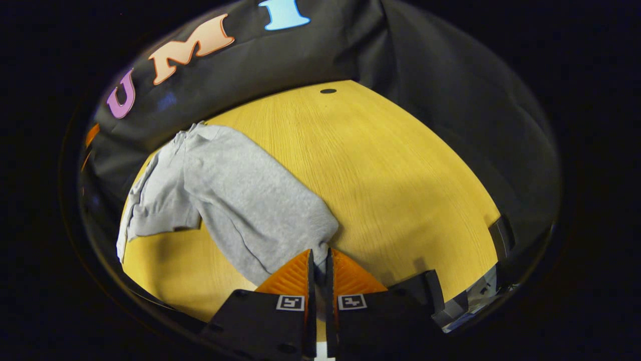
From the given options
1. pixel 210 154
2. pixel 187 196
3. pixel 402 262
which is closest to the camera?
pixel 402 262

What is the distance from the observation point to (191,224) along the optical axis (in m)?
0.20

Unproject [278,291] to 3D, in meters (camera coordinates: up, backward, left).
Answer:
(-0.072, -0.073, 0.025)

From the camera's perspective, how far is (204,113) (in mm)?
499

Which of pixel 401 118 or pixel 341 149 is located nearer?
pixel 341 149

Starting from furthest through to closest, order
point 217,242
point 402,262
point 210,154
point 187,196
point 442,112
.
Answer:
point 442,112
point 210,154
point 187,196
point 217,242
point 402,262

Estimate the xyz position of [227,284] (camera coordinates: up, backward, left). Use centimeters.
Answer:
(-15.2, -14.8, 12.6)

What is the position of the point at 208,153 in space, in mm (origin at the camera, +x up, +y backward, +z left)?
(79, -286, 249)

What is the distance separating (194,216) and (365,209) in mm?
283

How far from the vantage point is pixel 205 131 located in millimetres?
372

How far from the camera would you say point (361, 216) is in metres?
0.19

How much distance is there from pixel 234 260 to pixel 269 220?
0.08 meters

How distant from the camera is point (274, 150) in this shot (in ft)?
0.99

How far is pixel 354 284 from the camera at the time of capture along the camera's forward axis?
0.08 metres

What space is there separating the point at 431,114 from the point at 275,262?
79.7 centimetres

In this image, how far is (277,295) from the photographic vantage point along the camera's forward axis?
6.4cm

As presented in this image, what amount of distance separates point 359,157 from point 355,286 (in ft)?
0.72

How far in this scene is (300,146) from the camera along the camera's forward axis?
29.5 centimetres

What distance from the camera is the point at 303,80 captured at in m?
0.52

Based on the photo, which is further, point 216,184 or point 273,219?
point 216,184

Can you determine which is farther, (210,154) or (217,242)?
(210,154)

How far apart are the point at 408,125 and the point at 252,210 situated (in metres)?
0.35

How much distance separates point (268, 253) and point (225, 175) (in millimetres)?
179
